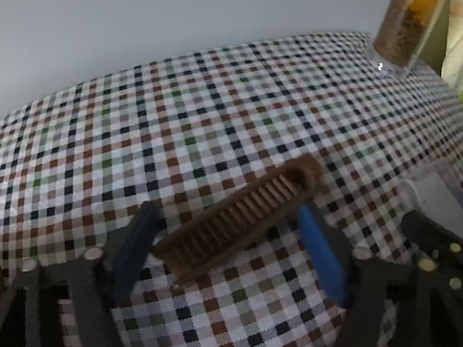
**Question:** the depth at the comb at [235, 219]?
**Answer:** Around 4.0 in.

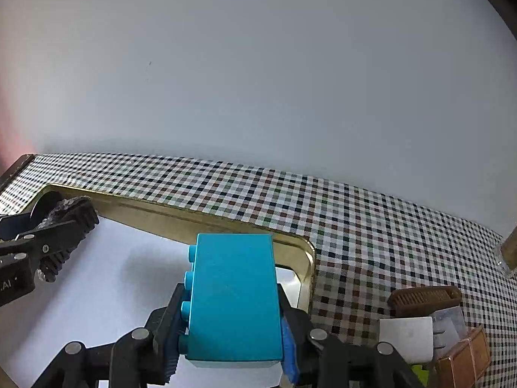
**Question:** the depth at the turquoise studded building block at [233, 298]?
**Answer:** Around 3.8 in.

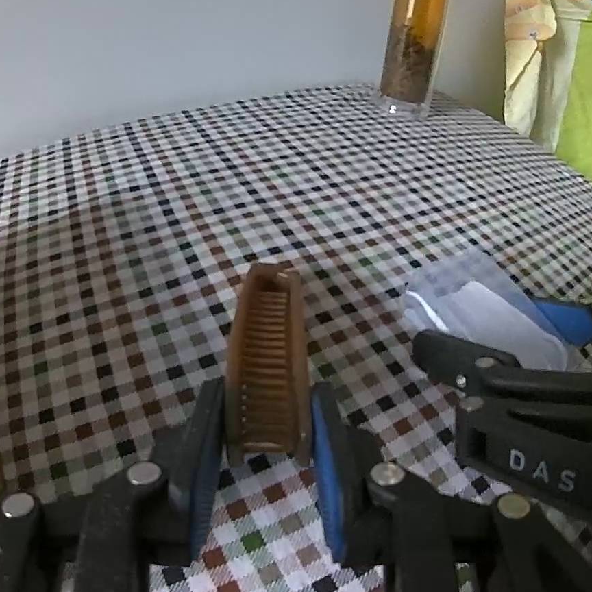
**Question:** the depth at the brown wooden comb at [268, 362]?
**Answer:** Around 4.9 in.

